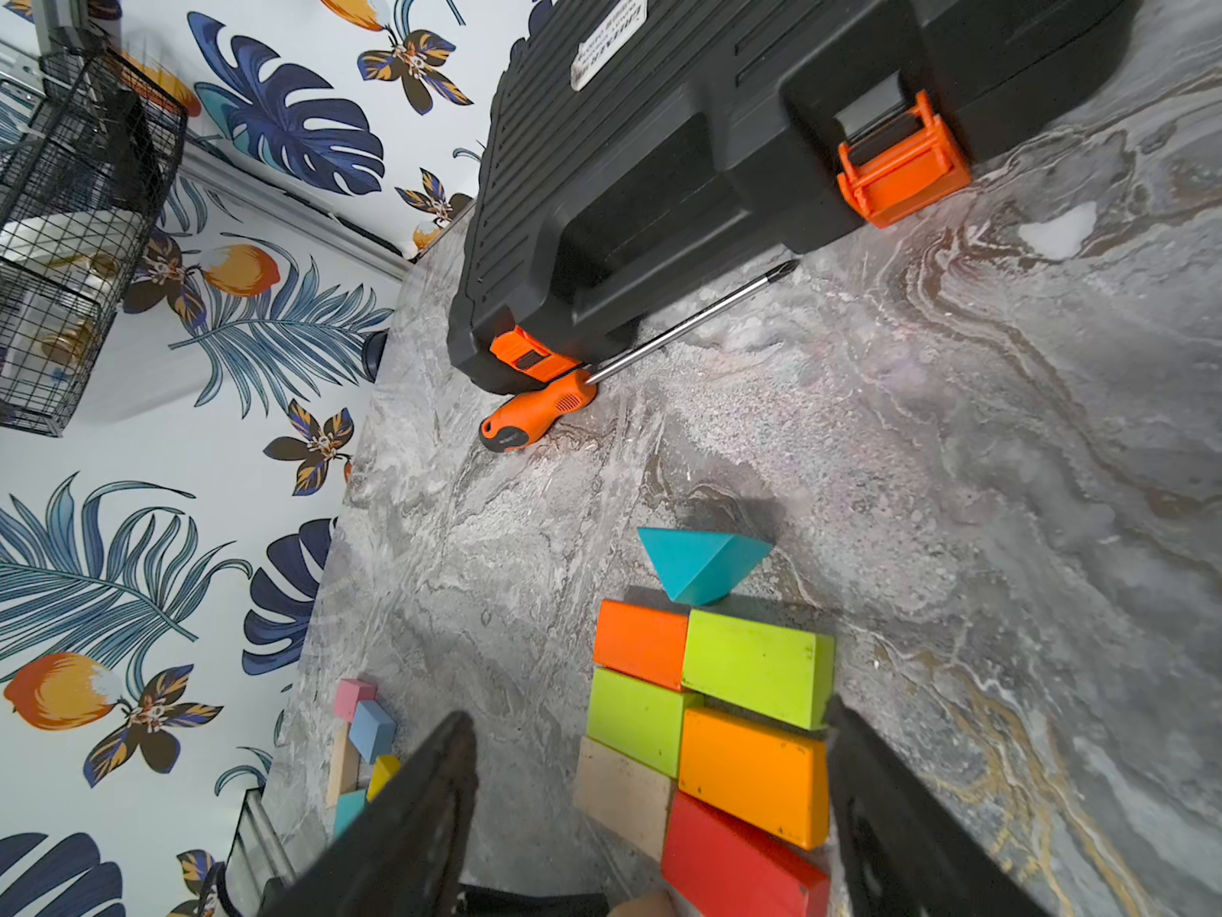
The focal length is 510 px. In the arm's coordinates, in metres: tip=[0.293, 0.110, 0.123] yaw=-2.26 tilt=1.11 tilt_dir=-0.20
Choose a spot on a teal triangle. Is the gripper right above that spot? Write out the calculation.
Teal triangle: at (704, 562)
Spot straight below the gripper: (893, 730)
Gap right in the image: about -0.053 m
Gap up in the image: about 0.057 m
Image right, in the arm's axes = (cos(yaw), sin(yaw)) = (cos(-2.26), sin(-2.26)) = (-0.636, -0.772)
Image up, in the arm's axes = (-sin(yaw), cos(yaw)) = (0.772, -0.636)
Move = gap right * image right + gap up * image up = -0.053 * (-0.636, -0.772) + 0.057 * (0.772, -0.636) = (0.078, 0.005) m
Goal = tip + move = (0.293, 0.110) + (0.078, 0.005) = (0.371, 0.115) m
Distance to move = sqrt(0.078^2 + 0.005^2) = 0.078 m
Lined up (within 0.02 m)? 0.078 >= 0.02, so no
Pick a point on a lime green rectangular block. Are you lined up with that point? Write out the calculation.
Lime green rectangular block: at (765, 666)
Spot straight below the gripper: (893, 730)
Gap right in the image: about -0.039 m
Gap up in the image: about 0.020 m
Image right, in the arm's axes = (cos(yaw), sin(yaw)) = (cos(-2.26), sin(-2.26)) = (-0.636, -0.772)
Image up, in the arm's axes = (-sin(yaw), cos(yaw)) = (0.772, -0.636)
Move = gap right * image right + gap up * image up = -0.039 * (-0.636, -0.772) + 0.020 * (0.772, -0.636) = (0.040, 0.017) m
Goal = tip + move = (0.293, 0.110) + (0.040, 0.017) = (0.333, 0.127) m
Distance to move = sqrt(0.040^2 + 0.017^2) = 0.043 m
Lined up (within 0.02 m)? 0.043 >= 0.02, so no
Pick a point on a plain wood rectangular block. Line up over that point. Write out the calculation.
Plain wood rectangular block: at (623, 794)
Spot straight below the gripper: (893, 730)
Gap right in the image: about -0.118 m
Gap up in the image: about -0.026 m
Image right, in the arm's axes = (cos(yaw), sin(yaw)) = (cos(-2.26), sin(-2.26)) = (-0.636, -0.772)
Image up, in the arm's axes = (-sin(yaw), cos(yaw)) = (0.772, -0.636)
Move = gap right * image right + gap up * image up = -0.118 * (-0.636, -0.772) + (-0.026) * (0.772, -0.636) = (0.055, 0.108) m
Goal = tip + move = (0.293, 0.110) + (0.055, 0.108) = (0.348, 0.218) m
Distance to move = sqrt(0.055^2 + 0.108^2) = 0.121 m
Already lined up (within 0.02 m)? 0.121 >= 0.02, so no
